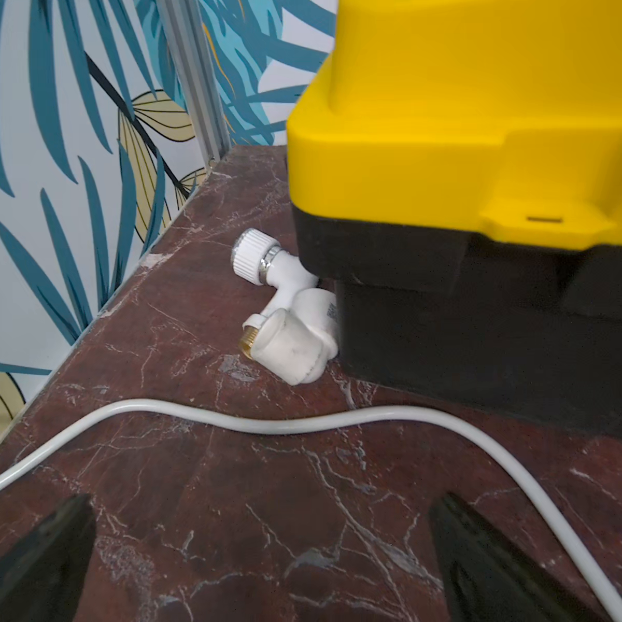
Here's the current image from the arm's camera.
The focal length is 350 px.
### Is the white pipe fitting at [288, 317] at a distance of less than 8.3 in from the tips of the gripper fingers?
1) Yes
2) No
1

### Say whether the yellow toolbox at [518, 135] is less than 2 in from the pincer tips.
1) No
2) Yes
1

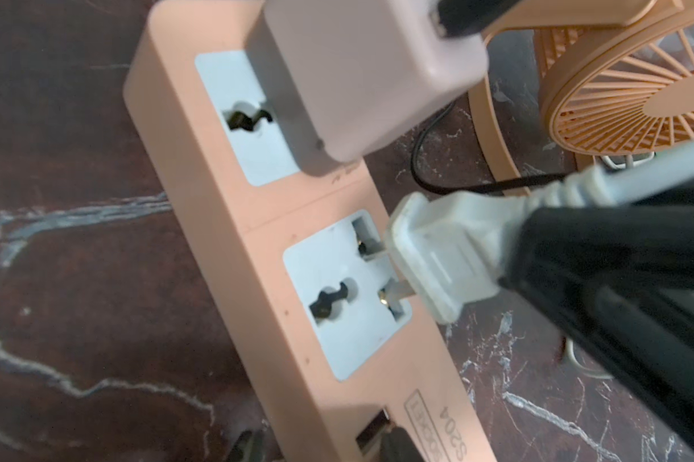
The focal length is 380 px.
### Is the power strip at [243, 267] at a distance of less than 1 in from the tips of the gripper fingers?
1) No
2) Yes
1

